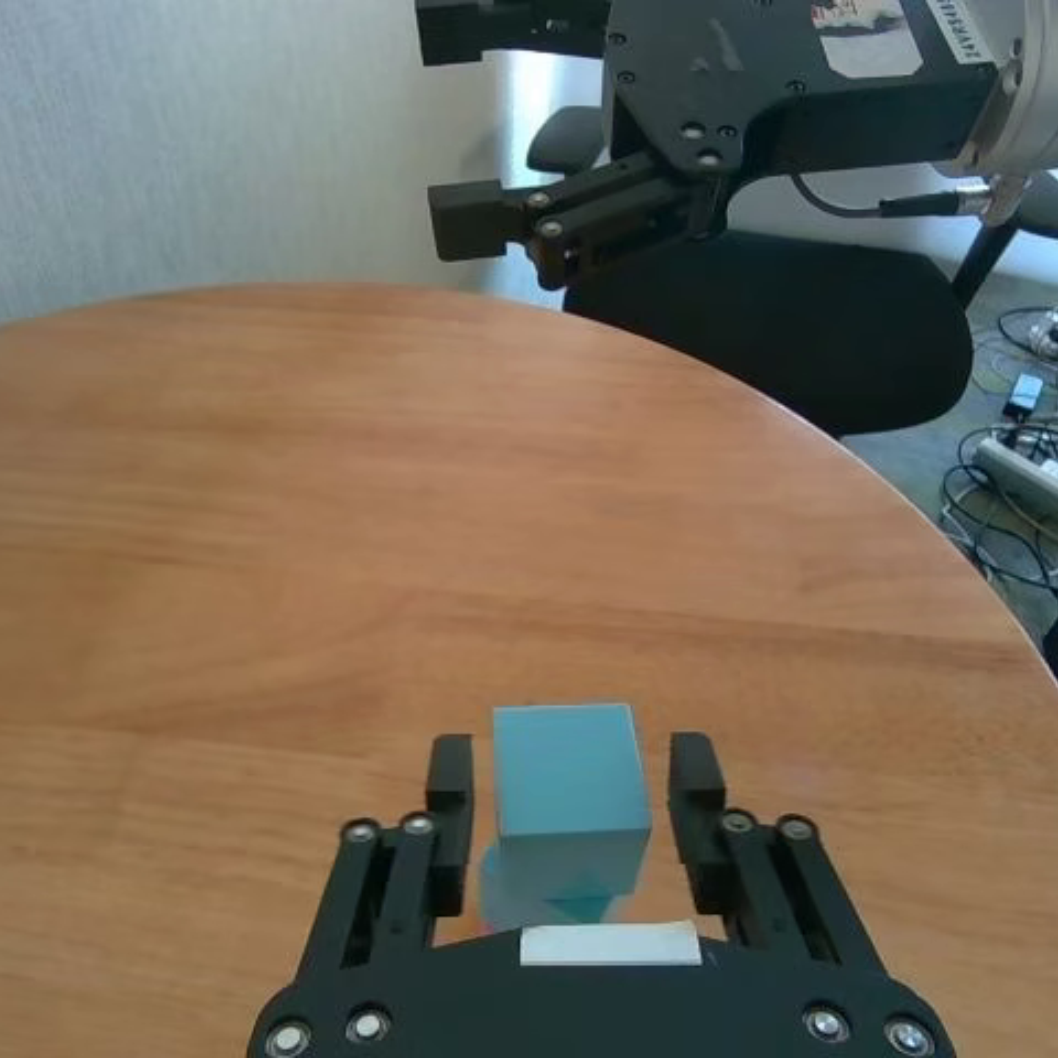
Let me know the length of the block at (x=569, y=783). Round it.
~4 centimetres
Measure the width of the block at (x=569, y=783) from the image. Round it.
~3 centimetres
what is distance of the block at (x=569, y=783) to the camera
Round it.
~17 centimetres
